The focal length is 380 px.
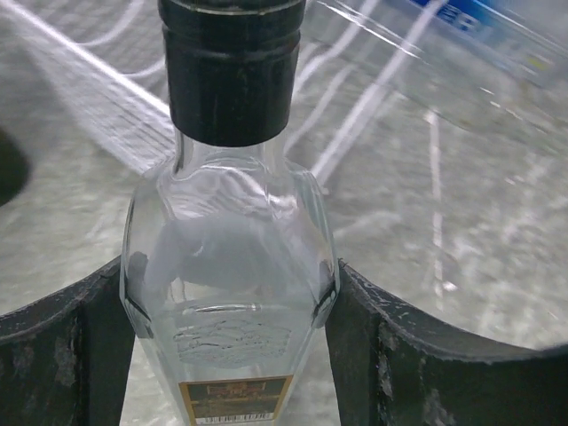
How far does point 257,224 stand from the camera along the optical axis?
109 mm

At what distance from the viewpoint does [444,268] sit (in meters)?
0.330

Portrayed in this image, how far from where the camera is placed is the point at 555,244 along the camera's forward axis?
0.351 metres

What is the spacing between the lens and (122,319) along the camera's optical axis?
0.366 ft

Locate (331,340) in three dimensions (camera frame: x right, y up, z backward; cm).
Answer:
(1.5, -4.2, -12.8)

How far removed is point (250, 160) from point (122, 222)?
0.804 feet

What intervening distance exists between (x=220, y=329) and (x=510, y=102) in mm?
405

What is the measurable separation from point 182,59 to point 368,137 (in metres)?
0.305

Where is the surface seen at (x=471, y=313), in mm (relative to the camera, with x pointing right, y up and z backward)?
(150, -81, -320)

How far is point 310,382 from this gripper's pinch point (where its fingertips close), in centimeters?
17.8

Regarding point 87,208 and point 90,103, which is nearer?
point 90,103

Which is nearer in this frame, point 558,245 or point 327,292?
point 327,292

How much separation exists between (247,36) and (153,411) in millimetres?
273

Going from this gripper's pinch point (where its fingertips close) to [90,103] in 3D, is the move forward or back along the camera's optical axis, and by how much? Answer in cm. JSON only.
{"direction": "forward", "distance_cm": 9.8}

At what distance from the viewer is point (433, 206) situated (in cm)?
34.9

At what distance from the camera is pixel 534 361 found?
0.146ft

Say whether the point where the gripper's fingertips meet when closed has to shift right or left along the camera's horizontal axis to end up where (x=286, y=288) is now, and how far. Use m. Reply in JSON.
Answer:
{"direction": "right", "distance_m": 0.019}

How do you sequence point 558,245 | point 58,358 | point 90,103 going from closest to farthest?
point 58,358 < point 90,103 < point 558,245

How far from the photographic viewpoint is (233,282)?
0.108 m

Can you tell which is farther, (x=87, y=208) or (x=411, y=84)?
(x=411, y=84)

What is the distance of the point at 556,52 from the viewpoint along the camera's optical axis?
0.433 meters

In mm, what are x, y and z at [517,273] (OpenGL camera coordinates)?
(196, -51, -337)

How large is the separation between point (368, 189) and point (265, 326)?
0.251 metres

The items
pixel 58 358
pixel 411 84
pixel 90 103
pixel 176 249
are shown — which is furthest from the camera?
pixel 411 84

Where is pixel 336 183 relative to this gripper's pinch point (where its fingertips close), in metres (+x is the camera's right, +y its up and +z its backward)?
(0.065, 0.045, -0.198)

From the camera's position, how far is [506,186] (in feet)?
1.200
